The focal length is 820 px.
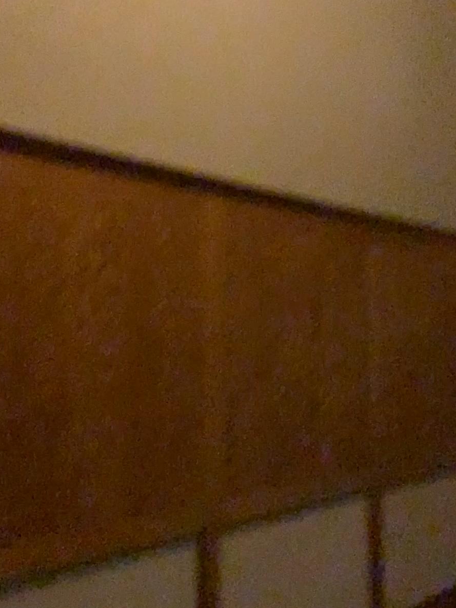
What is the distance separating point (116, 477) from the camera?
2.83 metres

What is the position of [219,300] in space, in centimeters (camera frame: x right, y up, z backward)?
(-3, 1, -326)

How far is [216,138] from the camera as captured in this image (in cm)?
329

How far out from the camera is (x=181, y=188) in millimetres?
3103

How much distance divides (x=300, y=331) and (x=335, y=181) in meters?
0.78

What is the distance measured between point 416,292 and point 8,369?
103 inches

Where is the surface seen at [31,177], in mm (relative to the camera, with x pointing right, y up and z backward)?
(-622, 401, -2566)

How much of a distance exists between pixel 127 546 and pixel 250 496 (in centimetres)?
68

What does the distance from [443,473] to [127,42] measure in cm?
305

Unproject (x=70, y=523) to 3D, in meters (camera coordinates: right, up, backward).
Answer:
(-0.51, -0.71, -2.67)

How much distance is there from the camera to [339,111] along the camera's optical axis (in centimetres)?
399

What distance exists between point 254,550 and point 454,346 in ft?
6.56

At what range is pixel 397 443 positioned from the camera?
4303 millimetres

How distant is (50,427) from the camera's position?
261 cm

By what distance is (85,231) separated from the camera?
2734mm

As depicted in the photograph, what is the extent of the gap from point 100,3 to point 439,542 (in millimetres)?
3438

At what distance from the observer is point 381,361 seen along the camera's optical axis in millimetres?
4177

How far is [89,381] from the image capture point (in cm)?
274
